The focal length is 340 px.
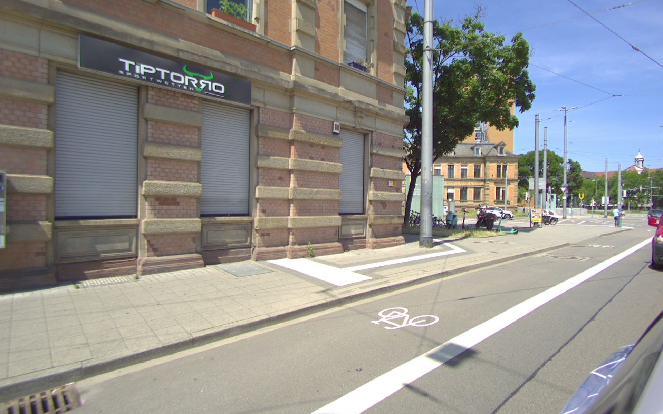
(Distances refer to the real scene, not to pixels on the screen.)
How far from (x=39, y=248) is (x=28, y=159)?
130 cm

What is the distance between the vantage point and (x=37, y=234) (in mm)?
5141

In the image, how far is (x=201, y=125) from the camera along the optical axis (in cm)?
698

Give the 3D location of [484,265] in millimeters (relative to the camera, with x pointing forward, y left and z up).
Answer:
(8590, -3957, -1504)

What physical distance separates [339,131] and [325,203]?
6.10 ft

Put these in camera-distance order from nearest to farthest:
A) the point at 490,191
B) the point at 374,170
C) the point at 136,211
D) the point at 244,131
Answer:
the point at 136,211, the point at 244,131, the point at 374,170, the point at 490,191

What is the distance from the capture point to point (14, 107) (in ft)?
16.5

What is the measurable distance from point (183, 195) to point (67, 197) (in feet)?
5.88

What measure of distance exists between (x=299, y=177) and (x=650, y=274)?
26.9ft

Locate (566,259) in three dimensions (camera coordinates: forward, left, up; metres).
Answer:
(9.80, -6.84, -1.56)

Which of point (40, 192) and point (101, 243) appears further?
point (101, 243)

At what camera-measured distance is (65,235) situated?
18.2 feet

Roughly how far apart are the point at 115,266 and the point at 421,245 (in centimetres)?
814

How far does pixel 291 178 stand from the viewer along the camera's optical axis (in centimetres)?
825

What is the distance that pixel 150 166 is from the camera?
20.4 feet

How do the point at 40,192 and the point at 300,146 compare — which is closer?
the point at 40,192

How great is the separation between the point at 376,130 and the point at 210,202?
17.6 ft

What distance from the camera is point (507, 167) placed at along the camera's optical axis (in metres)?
66.6

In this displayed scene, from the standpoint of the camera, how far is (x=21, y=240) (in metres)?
5.06

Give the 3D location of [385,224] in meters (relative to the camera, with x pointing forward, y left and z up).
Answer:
(10.53, -1.78, -0.64)

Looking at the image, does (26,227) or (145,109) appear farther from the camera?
(145,109)

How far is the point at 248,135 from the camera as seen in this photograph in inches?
309

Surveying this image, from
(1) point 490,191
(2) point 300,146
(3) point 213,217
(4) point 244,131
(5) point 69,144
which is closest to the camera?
(5) point 69,144
